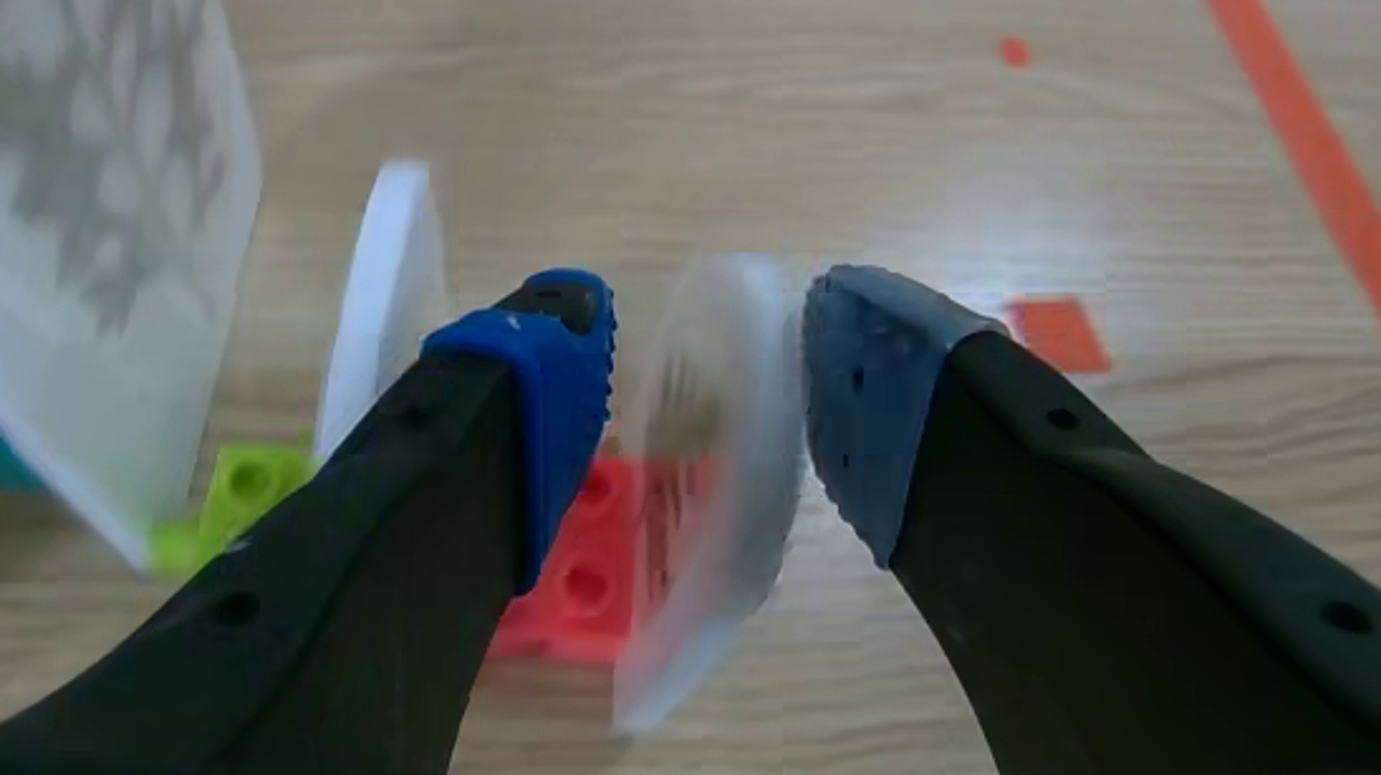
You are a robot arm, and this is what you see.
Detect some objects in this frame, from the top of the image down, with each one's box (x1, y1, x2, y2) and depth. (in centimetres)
1. green toy block: [151, 444, 311, 578], 17.2 cm
2. red toy block: [487, 457, 641, 664], 15.3 cm

